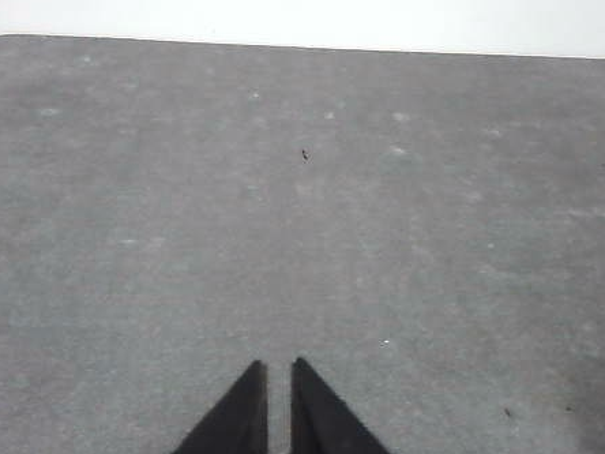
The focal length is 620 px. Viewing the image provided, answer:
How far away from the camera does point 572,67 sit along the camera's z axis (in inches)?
28.00

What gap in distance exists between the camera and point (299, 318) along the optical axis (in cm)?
31.7

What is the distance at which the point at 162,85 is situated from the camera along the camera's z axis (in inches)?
22.81

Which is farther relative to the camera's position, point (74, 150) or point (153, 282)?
point (74, 150)

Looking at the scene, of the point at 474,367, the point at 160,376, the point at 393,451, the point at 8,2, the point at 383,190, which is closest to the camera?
the point at 393,451

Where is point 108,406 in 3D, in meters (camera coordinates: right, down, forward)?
(-0.082, 0.076, 0.259)

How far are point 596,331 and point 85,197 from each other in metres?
0.310

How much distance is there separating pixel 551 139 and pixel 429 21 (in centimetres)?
24.0

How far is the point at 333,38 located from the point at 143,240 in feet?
1.396

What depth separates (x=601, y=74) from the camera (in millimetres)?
698

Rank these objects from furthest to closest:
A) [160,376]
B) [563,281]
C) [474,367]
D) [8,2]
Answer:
[8,2], [563,281], [474,367], [160,376]

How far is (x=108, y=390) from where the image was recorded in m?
0.266

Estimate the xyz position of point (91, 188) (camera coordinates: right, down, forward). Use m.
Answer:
(-0.140, -0.025, 0.408)

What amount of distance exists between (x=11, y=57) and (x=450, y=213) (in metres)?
0.461

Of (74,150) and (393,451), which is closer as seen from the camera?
(393,451)

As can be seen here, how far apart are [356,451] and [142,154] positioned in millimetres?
399

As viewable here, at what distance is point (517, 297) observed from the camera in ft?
1.137

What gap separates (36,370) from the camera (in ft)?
0.894

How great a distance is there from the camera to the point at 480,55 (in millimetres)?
729

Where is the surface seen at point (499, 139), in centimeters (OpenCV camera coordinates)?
(16.5, -7.3, 52.7)

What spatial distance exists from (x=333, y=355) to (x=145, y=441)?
3.76 inches

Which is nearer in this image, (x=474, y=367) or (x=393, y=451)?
(x=393, y=451)

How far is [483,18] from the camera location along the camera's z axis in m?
0.709
